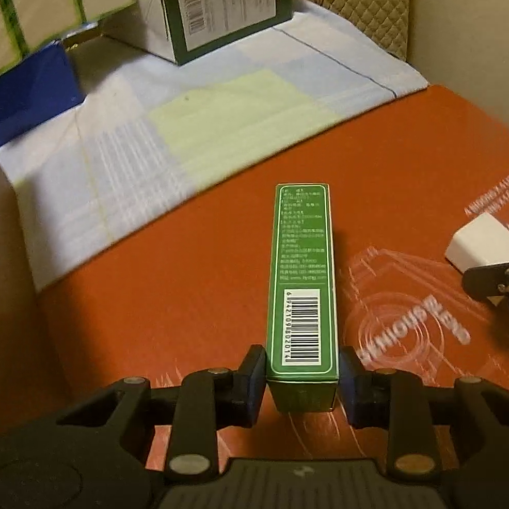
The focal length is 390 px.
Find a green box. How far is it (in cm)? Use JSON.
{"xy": [304, 284], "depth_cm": 16.3}
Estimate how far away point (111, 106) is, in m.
0.368
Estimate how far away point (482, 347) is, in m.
0.214
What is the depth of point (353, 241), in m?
0.263
